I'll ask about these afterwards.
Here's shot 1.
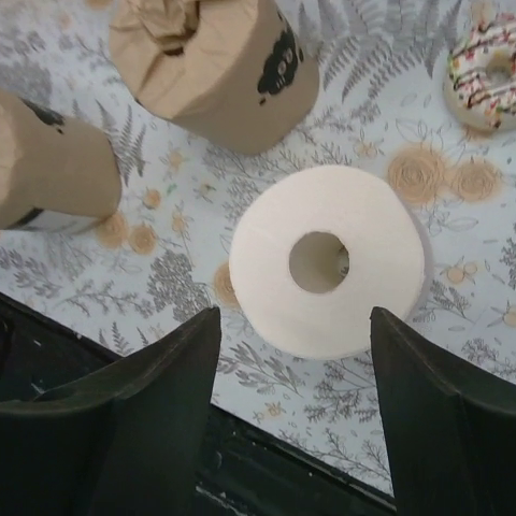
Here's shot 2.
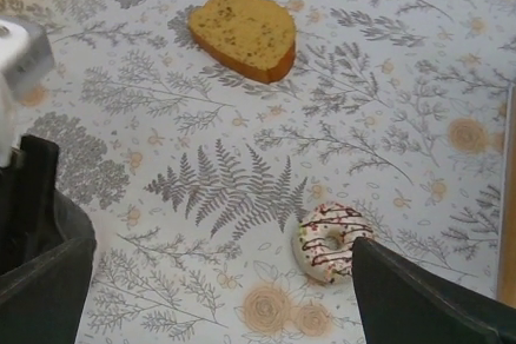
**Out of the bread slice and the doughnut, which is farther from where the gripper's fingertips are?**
the bread slice

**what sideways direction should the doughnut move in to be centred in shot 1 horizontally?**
left

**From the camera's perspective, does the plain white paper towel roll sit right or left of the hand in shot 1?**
right

